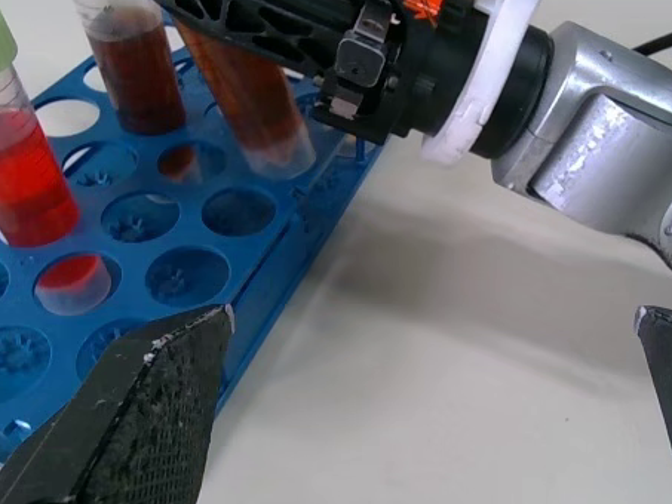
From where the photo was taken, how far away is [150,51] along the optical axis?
0.742ft

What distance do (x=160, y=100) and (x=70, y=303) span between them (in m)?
0.088

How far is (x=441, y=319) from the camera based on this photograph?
0.250 m

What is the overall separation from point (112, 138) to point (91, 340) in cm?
9.5

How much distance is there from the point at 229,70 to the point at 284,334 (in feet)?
0.344

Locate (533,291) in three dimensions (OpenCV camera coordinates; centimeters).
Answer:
(9.0, 1.8, 26.1)

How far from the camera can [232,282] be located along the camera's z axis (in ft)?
0.673

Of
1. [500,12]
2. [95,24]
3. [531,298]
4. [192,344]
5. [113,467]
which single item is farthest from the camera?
[531,298]

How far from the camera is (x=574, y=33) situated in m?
0.179

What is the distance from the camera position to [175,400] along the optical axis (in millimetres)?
77

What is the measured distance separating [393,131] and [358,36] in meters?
0.037

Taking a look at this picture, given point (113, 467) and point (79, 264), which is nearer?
point (113, 467)

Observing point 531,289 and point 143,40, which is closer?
point 143,40

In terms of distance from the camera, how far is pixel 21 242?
8.33 inches

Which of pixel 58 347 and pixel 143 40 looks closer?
pixel 58 347

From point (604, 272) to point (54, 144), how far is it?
24.6 cm

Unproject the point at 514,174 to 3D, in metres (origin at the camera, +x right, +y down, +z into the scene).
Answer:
(0.061, -0.026, 0.198)

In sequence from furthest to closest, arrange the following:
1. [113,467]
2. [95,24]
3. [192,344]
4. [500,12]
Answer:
[95,24], [500,12], [192,344], [113,467]

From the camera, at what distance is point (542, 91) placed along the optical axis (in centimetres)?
18.1

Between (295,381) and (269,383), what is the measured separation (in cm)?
1.0

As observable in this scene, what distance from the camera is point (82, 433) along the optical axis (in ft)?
0.206

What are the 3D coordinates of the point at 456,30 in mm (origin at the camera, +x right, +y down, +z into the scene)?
(35, -65, 173)

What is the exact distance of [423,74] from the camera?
0.580 feet
